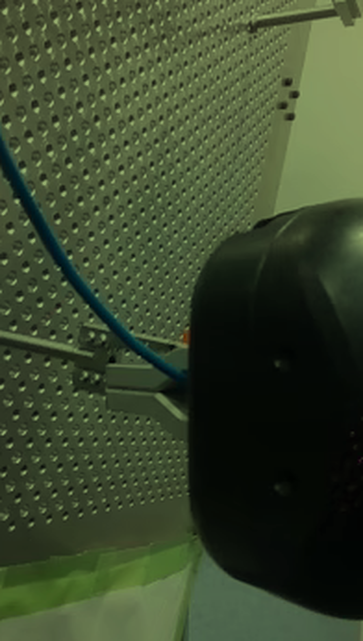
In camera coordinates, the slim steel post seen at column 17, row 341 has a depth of 0.294 m.
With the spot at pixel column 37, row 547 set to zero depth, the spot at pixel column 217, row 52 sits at 0.142 m.
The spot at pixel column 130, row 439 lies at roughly 0.516 m from the camera.
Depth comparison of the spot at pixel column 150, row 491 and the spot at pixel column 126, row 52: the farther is the spot at pixel column 150, row 491.
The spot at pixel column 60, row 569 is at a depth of 0.447 m.
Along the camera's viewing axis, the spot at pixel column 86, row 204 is 0.419 m out.
